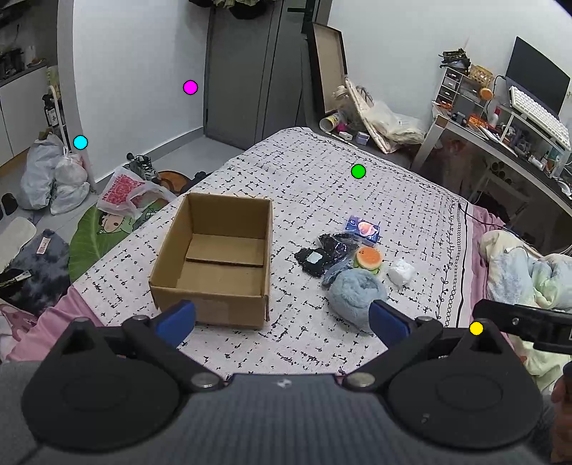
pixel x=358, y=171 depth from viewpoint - 75.2 centimetres.
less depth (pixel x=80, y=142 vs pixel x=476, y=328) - Pixel x=476, y=328.
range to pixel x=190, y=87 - 145.2 centimetres.
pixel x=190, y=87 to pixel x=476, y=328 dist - 183.9 centimetres.
